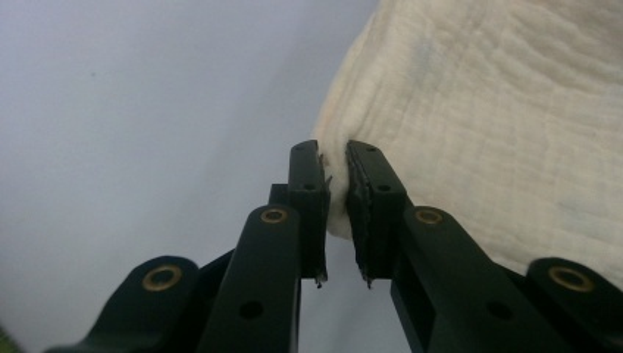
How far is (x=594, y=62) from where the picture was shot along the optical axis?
0.577 feet

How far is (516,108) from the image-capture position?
0.573 feet

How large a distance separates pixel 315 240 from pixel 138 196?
0.501 ft

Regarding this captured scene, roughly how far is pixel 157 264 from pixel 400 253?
0.055 meters

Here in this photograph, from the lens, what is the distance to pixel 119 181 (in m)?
0.195

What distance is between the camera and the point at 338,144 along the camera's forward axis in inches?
4.69

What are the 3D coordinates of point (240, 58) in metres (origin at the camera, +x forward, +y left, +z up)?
(0.214, 0.048, 0.080)

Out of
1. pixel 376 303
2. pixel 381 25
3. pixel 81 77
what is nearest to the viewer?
pixel 381 25

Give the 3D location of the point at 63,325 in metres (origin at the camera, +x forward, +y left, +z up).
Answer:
(0.177, 0.138, -0.083)

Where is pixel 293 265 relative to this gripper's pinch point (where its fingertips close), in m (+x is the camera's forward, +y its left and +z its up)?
(-0.051, 0.013, -0.015)

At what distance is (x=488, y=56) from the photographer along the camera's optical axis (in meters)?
0.177

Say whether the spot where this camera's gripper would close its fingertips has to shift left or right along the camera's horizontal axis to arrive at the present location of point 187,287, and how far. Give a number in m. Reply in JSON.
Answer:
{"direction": "left", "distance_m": 0.032}

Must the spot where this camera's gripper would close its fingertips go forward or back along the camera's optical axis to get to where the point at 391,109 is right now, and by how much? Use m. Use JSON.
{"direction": "forward", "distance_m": 0.045}

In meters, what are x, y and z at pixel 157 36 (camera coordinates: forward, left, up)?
(0.217, 0.105, 0.096)

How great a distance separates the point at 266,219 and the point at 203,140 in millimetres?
142

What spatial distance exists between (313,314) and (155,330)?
0.145 metres

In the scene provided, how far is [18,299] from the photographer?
0.587ft

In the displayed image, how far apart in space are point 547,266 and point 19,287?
0.811 feet

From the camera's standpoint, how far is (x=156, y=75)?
0.691 feet

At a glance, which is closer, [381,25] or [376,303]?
[381,25]

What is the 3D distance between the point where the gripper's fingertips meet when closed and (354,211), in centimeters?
1.9

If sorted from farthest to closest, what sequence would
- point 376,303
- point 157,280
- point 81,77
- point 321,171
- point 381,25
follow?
point 81,77 → point 376,303 → point 381,25 → point 321,171 → point 157,280

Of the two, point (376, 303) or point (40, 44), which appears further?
point (40, 44)

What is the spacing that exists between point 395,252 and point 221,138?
15.0 cm

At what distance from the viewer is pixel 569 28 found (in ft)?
0.572

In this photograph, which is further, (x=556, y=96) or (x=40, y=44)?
(x=40, y=44)

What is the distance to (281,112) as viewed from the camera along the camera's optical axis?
0.207 m
